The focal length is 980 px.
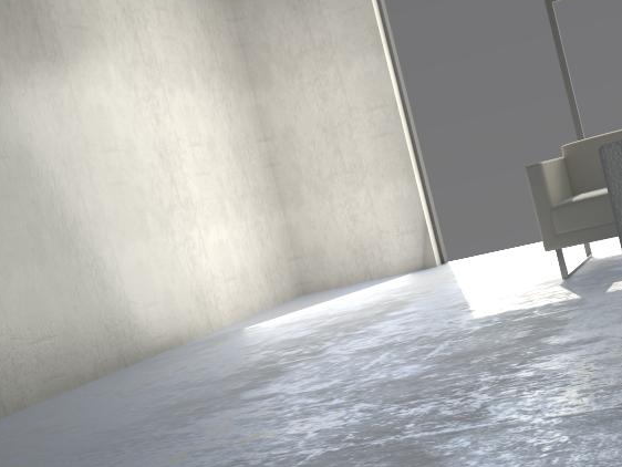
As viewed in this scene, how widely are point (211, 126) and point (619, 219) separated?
18.6ft

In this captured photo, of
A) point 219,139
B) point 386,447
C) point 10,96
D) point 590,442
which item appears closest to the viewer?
point 590,442

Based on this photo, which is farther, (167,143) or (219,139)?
(219,139)

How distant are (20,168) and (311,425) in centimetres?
318

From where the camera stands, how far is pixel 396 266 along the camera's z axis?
25.3 ft

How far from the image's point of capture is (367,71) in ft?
25.0

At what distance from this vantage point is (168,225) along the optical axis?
261 inches

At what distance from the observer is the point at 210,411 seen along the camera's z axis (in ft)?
11.8

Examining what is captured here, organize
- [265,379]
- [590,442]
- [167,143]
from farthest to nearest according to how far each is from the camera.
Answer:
[167,143]
[265,379]
[590,442]

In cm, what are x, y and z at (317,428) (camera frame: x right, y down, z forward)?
(2, 56, 283)

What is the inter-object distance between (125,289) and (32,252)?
0.78 metres

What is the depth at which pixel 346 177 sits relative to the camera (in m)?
7.81

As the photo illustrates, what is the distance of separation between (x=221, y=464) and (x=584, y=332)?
1.31 m

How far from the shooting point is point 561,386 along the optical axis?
100 inches

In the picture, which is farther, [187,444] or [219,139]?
[219,139]

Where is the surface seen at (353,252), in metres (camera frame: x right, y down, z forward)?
(0.34, 0.16, 7.86)

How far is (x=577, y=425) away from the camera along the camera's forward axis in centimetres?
215

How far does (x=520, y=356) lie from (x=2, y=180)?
329 centimetres

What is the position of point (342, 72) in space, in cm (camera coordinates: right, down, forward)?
(25, -126, 772)

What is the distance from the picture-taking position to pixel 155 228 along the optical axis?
6481 millimetres

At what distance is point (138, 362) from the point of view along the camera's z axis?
603 centimetres

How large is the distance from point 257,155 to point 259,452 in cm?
536

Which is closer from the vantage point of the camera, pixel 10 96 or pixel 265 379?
pixel 265 379
